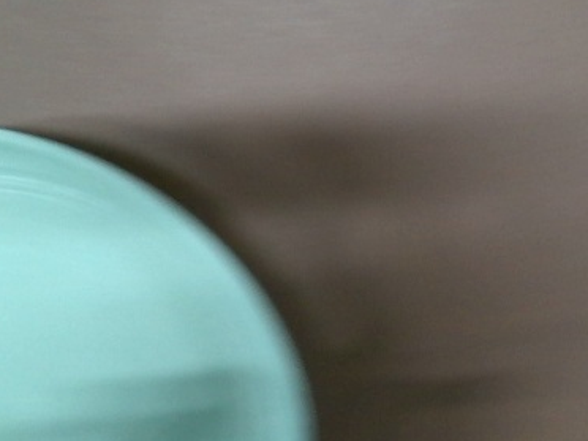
Camera-to-green plate at (19, 324) range? 0.196 meters.
Check whether the distance from the camera to the point at (278, 187) is below 0.1 meters. Write 1 for yes and 0 for no. 0
Find the distance between the point at (571, 166) and the green plate at (19, 324). 0.181 meters.
